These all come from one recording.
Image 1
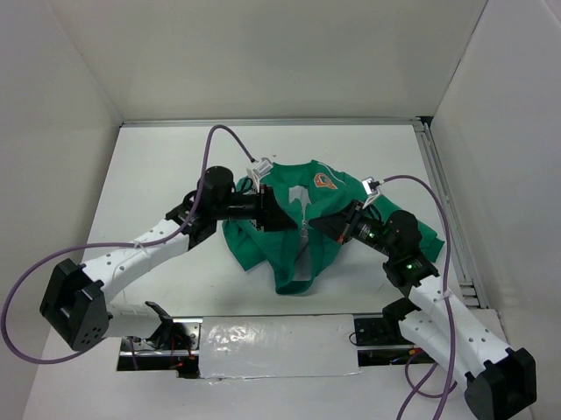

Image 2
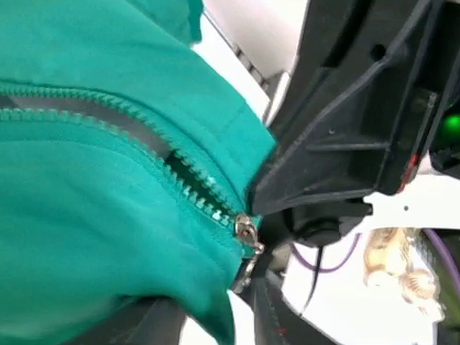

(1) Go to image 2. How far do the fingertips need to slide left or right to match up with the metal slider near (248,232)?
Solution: 1.1 cm right
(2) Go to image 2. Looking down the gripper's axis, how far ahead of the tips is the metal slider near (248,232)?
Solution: 2.0 cm
